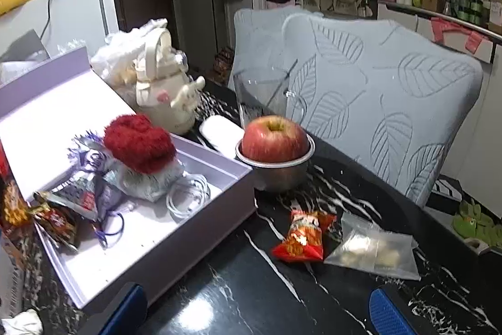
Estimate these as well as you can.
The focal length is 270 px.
Input: Estimate the width of the apple: is it above 30 mm? Write 1 for yes and 0 for no.
Output: 1
Input: What horizontal direction, left or right, takes the lilac box @ (x=60, y=100) to the metal bowl @ (x=283, y=176) in this picture?
Output: right
Input: If the apple stays put, which way does the lilac box @ (x=60, y=100) go to reach it, right or left?
Output: right
Input: Measured from the camera's view, what's the offset of the lilac box @ (x=60, y=100) from the red snack packet @ (x=302, y=245) in left/right, up/down and forward/back? [millimeters]
Output: left 387 mm, up 222 mm and forward 116 mm
Input: Assuming the red snack packet stays put, should the apple be carried down or up in the picture to reach it?
Output: down
